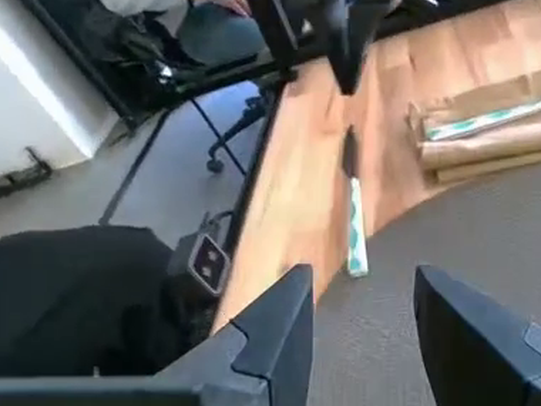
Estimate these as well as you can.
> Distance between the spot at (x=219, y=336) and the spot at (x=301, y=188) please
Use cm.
42.1 centimetres
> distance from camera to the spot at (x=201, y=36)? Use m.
1.538 metres
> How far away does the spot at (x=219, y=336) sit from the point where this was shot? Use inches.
2.8 inches
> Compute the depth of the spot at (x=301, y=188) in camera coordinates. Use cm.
48.8 centimetres
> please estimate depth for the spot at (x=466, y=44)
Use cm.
56.1 centimetres
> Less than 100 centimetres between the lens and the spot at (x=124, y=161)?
no
